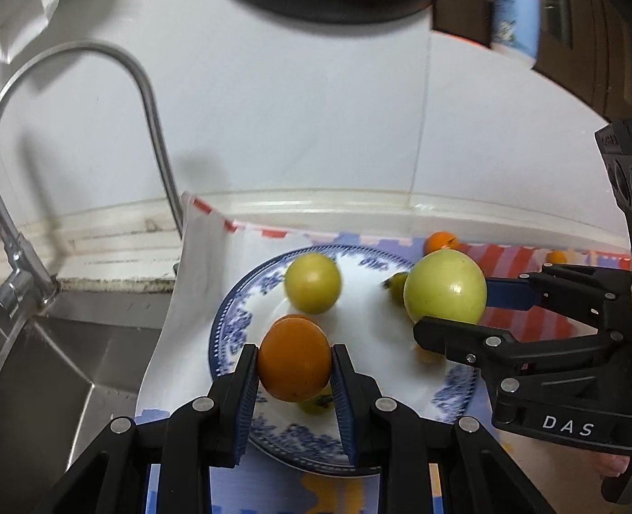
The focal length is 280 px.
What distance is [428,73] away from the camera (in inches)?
8.48

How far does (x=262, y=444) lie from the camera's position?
143 mm

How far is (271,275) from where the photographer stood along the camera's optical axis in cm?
26.6

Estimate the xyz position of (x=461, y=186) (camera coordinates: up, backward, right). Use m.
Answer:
(0.087, -0.296, 0.175)

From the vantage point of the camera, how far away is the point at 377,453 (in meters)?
0.063

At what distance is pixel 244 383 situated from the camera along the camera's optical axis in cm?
8.7

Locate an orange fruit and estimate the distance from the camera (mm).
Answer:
[294,365], 98 mm

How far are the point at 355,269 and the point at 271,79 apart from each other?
0.667ft

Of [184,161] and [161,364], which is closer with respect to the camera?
[161,364]

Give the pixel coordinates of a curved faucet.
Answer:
(85, 46)

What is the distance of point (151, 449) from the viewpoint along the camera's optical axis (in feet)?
0.182

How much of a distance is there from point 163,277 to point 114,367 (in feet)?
0.379

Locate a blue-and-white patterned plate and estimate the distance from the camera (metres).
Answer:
(229,336), 0.209 metres

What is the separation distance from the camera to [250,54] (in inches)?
8.00

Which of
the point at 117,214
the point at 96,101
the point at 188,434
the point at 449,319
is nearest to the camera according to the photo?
the point at 188,434

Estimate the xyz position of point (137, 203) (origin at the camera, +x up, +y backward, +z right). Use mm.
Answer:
(71, -294, -219)

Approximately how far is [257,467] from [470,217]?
13.33 inches

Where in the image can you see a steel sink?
[24, 381]

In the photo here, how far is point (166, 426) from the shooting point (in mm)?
65

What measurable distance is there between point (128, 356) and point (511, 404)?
296 mm

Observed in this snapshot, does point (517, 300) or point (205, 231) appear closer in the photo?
point (517, 300)
